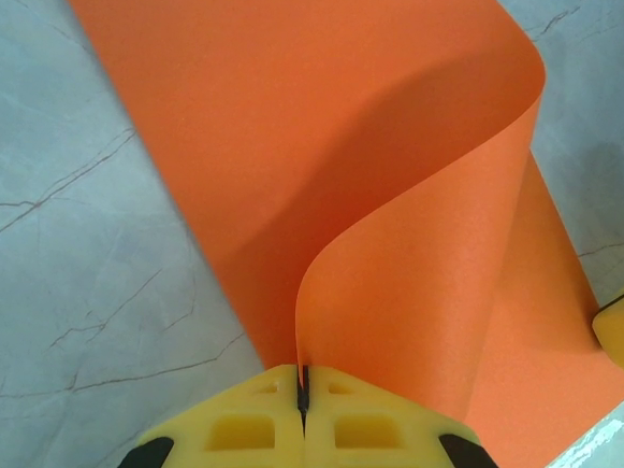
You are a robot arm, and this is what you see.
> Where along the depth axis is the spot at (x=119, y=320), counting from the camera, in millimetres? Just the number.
91
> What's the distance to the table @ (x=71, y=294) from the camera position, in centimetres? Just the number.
8.8
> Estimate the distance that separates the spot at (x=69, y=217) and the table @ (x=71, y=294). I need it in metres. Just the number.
0.016
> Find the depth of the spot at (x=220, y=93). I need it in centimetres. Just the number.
9.8
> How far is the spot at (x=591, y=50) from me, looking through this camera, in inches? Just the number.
5.1
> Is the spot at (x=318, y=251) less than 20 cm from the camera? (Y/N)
Y
